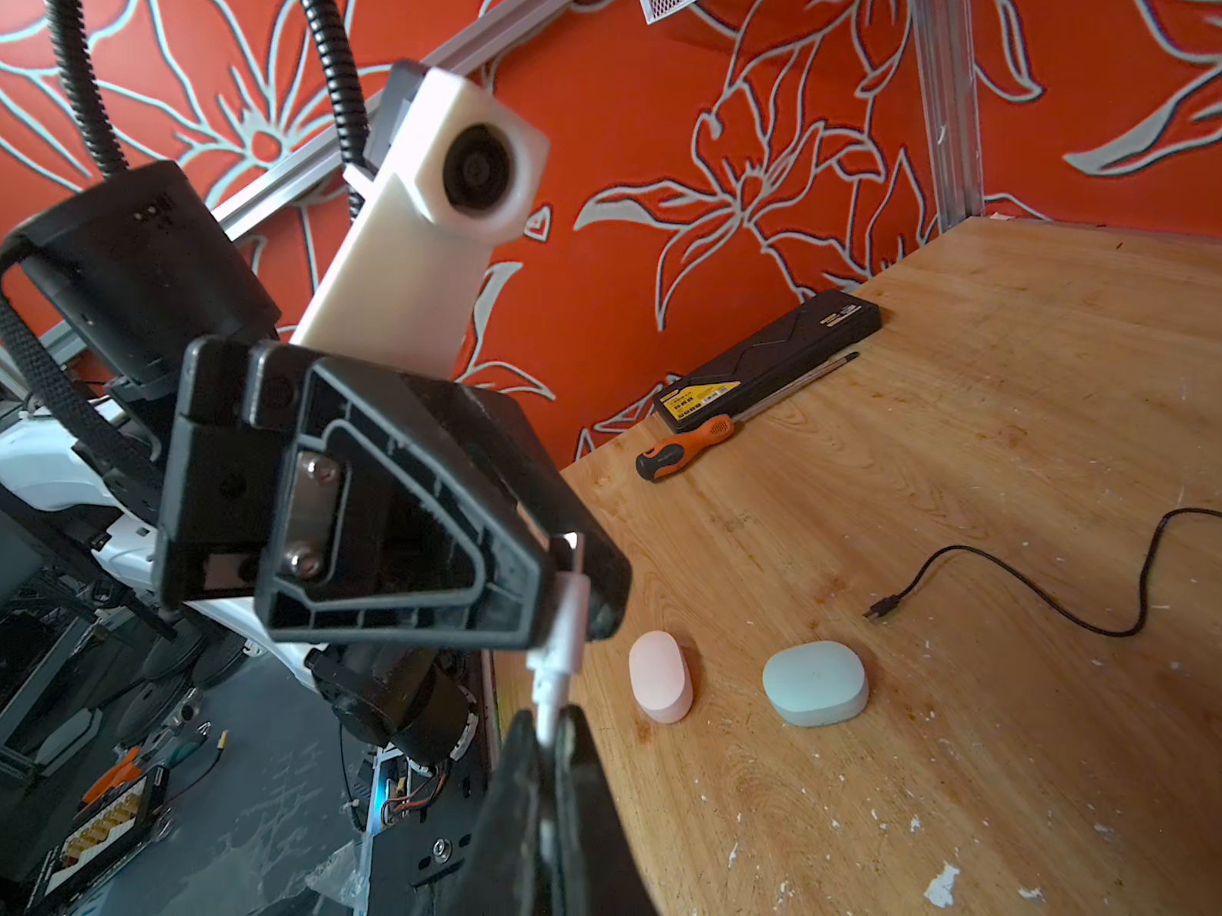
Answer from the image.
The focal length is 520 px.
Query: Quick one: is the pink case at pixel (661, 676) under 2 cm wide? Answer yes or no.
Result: no
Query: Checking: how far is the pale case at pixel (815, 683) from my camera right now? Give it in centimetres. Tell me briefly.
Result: 32.1 cm from the camera.
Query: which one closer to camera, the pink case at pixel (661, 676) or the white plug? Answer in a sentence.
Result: The white plug is in front.
